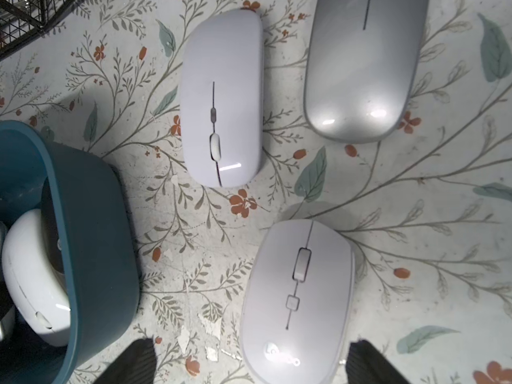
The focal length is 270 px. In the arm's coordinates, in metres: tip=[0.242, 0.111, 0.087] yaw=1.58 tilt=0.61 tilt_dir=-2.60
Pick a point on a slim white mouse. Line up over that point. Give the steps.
Slim white mouse: pixel (301, 278)
Going straight down, the gripper lands at: (290, 305)
Error right in the picture: about 0.006 m
Error up in the picture: about 0.013 m
Picture right, in the arm's axes = (cos(yaw), sin(yaw)) = (cos(1.58), sin(1.58)) = (-0.009, 1.000)
Picture up, in the arm's axes = (-sin(yaw), cos(yaw)) = (-1.000, -0.009)
Move = error right * picture right + error up * picture up = 0.006 * (-0.009, 1.000) + 0.013 * (-1.000, -0.009) = (-0.013, 0.006) m
New position = tip + move = (0.242, 0.111) + (-0.013, 0.006) = (0.229, 0.117) m
Distance to move = sqrt((-0.013)^2 + 0.006^2) = 0.014 m
Lined up before moving (within 0.02 m)? 0.014 < 0.02, so yes
